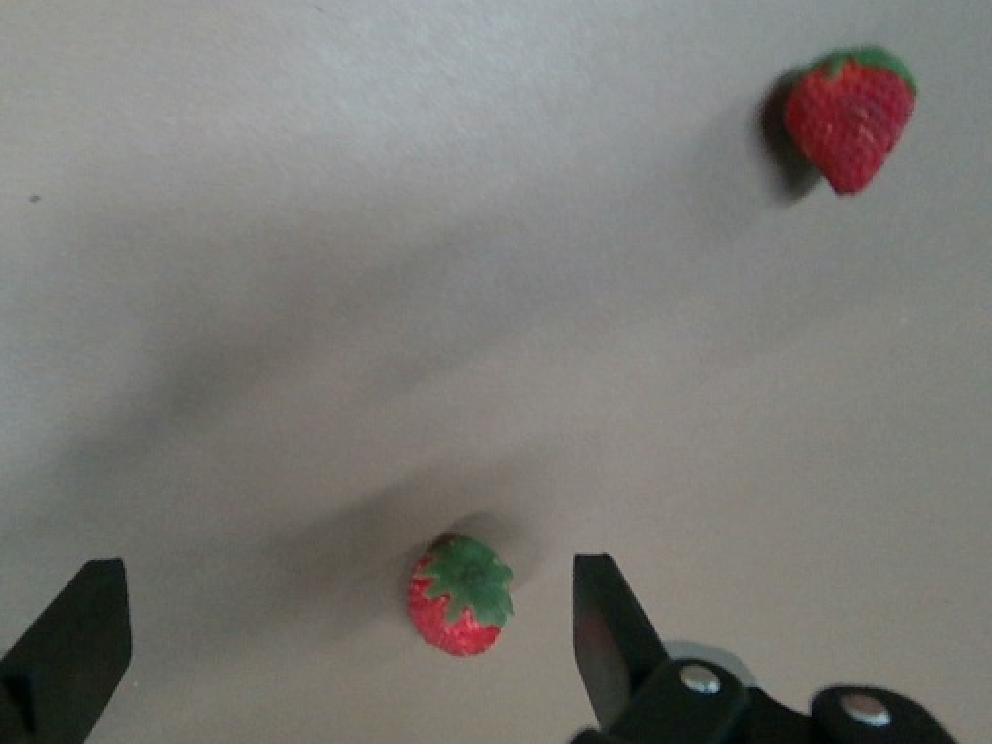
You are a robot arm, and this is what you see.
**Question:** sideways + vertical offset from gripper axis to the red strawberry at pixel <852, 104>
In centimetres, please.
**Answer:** 13.1 cm right and 10.5 cm up.

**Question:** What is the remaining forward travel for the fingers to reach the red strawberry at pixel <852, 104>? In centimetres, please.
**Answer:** 4.8 cm.

